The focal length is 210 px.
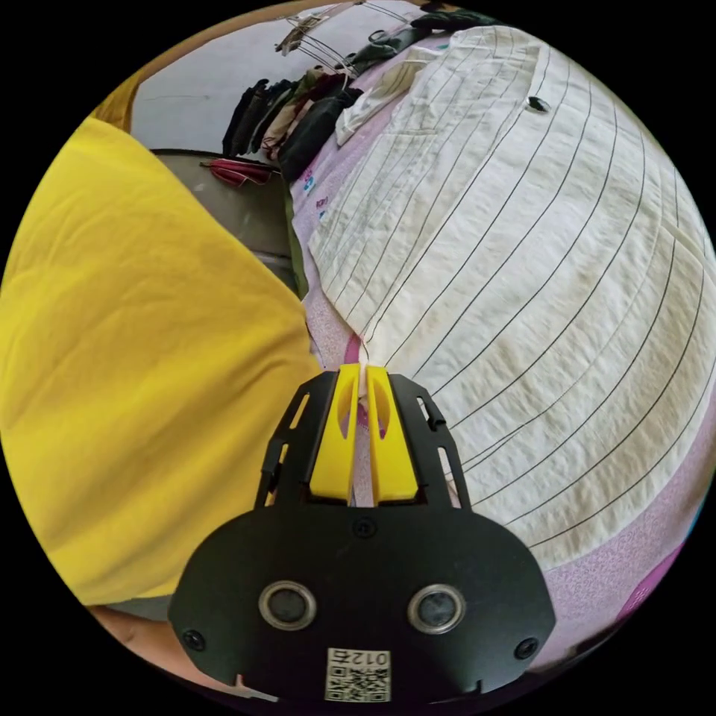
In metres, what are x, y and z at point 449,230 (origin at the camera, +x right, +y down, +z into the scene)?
(0.072, -0.110, 0.140)

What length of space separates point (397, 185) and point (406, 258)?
0.327ft

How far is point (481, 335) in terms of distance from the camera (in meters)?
0.13

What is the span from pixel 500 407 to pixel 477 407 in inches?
0.65

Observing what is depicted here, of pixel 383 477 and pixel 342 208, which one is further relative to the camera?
pixel 342 208

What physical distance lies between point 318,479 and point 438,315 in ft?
0.46

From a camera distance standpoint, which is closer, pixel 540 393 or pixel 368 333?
pixel 540 393

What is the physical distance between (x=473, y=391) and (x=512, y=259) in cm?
9.5

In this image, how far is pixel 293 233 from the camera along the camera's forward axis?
428 millimetres

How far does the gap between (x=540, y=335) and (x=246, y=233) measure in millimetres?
1911

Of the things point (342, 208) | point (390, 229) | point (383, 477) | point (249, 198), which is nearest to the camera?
point (383, 477)

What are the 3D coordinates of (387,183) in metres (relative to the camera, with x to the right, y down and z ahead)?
(0.032, -0.214, 0.190)

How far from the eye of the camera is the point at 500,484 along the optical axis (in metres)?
0.11

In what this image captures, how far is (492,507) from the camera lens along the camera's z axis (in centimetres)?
11.5

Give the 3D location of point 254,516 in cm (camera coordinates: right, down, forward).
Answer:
(-2.9, 4.1, 4.4)

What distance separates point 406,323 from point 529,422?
12.3 centimetres

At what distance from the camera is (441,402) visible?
151 millimetres

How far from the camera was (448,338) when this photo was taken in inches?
5.79

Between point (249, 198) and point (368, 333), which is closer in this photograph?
point (368, 333)

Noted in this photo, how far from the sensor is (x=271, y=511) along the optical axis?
0.151ft

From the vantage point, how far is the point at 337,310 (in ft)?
0.83

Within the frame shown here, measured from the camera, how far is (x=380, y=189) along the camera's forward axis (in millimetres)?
200

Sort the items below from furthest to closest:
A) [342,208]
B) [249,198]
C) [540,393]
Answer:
[249,198]
[342,208]
[540,393]
